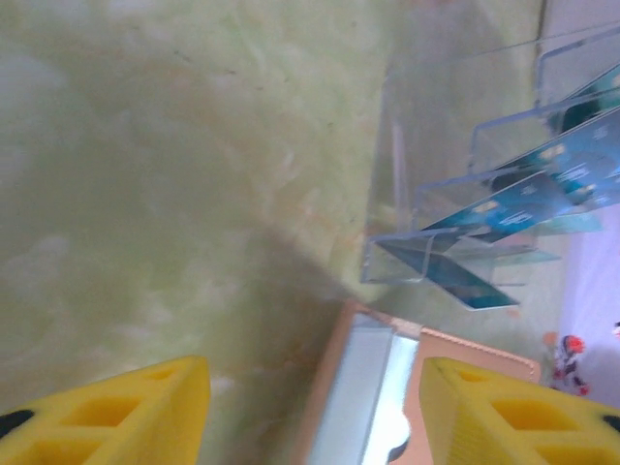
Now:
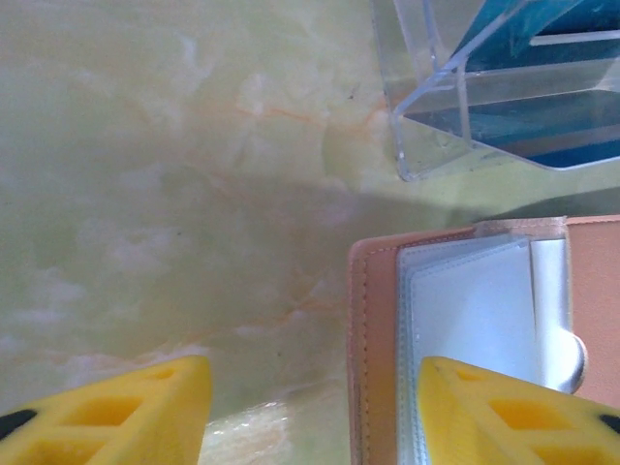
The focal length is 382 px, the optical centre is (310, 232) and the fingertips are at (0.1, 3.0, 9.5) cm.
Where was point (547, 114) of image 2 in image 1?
[456, 274]
